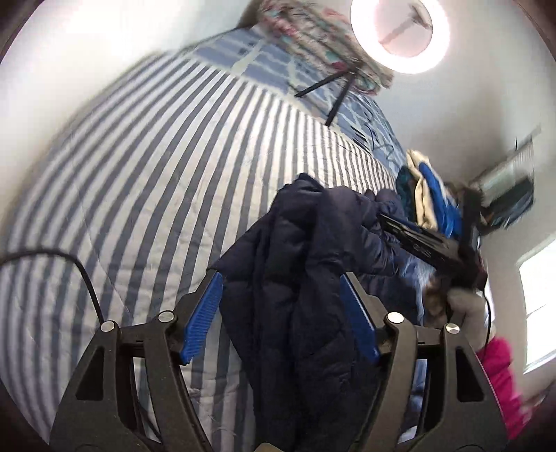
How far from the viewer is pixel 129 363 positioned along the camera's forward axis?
0.182 ft

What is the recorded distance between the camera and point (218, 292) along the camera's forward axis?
106mm

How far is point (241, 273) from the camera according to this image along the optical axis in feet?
0.605

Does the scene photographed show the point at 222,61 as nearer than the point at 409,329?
No

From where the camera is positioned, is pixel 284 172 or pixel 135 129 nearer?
pixel 135 129

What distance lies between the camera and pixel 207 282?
0.098 m

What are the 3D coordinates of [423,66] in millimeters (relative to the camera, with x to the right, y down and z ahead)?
(380, -396, 350)

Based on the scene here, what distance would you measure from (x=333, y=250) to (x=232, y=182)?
14.7cm

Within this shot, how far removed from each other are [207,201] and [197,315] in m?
0.164

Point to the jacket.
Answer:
(306, 278)

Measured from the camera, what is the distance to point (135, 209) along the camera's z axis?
0.177m

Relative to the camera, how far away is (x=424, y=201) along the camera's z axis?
16.56 inches

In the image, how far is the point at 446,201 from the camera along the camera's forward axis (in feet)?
1.386

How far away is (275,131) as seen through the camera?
14.13 inches

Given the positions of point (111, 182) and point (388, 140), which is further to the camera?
point (388, 140)

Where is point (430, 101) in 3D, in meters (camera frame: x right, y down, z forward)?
(1.248, -0.959, 1.212)

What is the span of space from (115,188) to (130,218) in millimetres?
40

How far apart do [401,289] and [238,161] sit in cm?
25.3
